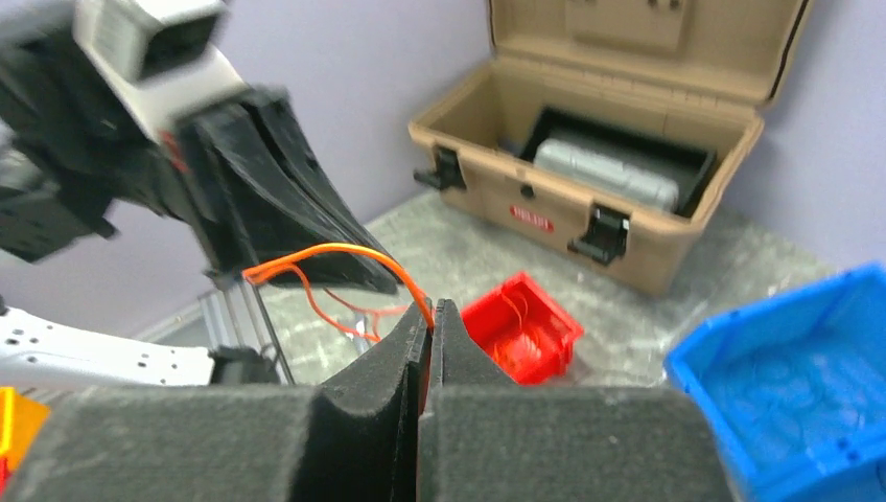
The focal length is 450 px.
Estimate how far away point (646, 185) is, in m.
0.584
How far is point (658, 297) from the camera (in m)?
0.628
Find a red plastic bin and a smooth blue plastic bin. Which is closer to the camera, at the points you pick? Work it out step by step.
Red plastic bin: pixel (521, 326), depth ≈ 63.7 cm
Smooth blue plastic bin: pixel (776, 366), depth ≈ 54.3 cm
Comparison: 54.3 < 63.7
Closer: smooth blue plastic bin
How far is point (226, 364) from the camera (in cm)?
51.5
